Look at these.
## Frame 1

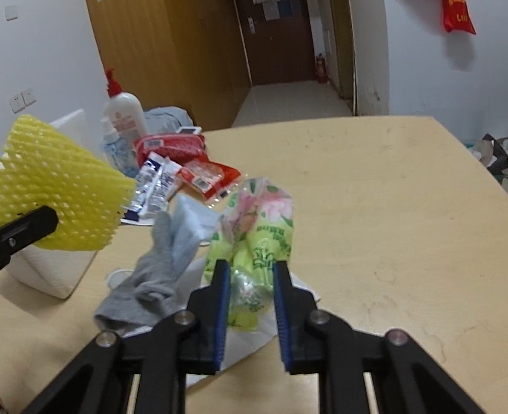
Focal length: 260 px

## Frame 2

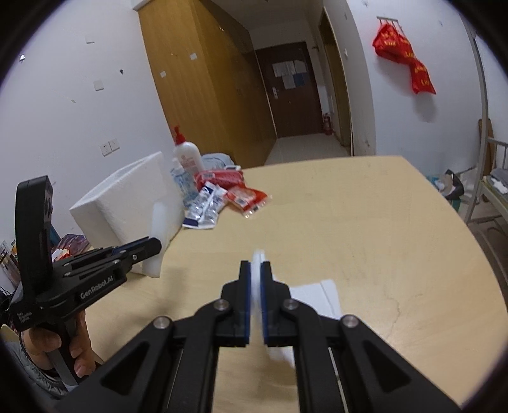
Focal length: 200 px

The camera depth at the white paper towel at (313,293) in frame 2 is 20.3 cm.
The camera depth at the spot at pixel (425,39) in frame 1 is 102.8 cm.
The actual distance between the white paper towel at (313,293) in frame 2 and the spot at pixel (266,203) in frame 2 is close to 22.8 cm.
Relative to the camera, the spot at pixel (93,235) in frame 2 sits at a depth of 27.8 cm.
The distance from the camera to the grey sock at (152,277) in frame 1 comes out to 18.3 cm.
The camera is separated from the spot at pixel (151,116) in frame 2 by 144.1 cm.
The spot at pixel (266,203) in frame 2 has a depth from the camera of 39.5 cm.
